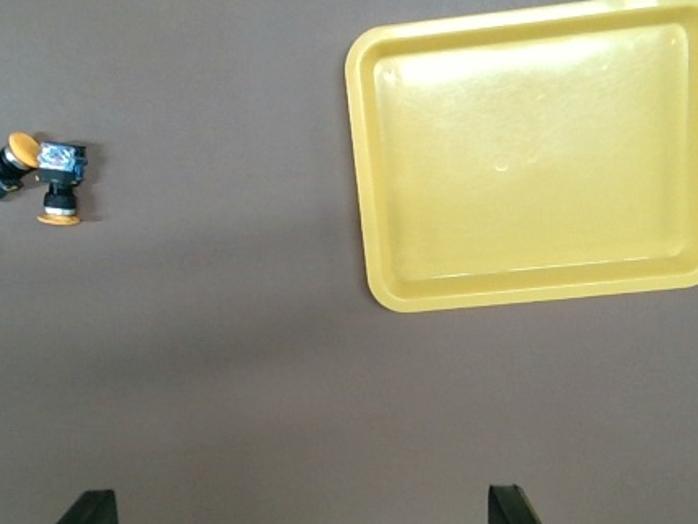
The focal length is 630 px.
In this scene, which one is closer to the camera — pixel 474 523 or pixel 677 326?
pixel 677 326

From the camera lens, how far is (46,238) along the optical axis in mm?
643

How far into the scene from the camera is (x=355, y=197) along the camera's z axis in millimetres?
614

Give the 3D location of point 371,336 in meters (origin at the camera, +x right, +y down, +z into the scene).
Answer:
(0.023, 0.076, 0.646)

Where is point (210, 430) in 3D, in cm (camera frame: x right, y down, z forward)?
(-15.1, 18.4, 68.3)

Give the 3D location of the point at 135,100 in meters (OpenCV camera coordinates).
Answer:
(-0.205, -0.156, 0.605)

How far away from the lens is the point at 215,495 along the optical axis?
0.701 meters

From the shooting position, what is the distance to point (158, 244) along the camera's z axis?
0.637 metres

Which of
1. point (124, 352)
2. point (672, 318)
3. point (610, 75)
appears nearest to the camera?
point (610, 75)

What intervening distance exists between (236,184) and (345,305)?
16.2cm

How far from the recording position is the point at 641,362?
63.6 cm

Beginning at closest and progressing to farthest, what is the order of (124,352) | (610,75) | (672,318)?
(610,75)
(672,318)
(124,352)

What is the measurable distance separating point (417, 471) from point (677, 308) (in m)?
0.315

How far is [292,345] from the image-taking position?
654 millimetres

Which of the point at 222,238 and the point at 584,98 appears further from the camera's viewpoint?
the point at 222,238

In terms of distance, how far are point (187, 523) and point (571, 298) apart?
490 mm

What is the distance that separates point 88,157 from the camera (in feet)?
2.038

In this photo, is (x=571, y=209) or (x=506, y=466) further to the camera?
(x=506, y=466)

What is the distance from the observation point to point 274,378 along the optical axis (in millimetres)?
664

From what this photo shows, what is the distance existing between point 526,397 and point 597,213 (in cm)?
20.1

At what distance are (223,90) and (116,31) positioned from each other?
0.374ft

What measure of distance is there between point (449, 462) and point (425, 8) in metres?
0.458

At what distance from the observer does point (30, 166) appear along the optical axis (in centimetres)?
59.8
